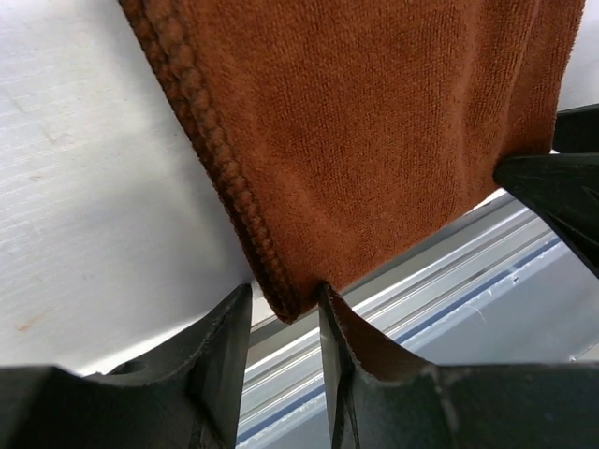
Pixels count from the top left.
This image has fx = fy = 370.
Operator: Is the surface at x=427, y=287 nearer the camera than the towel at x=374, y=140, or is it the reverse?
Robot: The towel at x=374, y=140.
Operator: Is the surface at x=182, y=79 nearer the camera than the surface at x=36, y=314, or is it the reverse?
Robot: The surface at x=182, y=79.
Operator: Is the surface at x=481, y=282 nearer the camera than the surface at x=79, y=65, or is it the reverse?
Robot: The surface at x=79, y=65.
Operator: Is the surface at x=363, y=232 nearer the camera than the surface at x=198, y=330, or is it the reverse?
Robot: The surface at x=198, y=330.
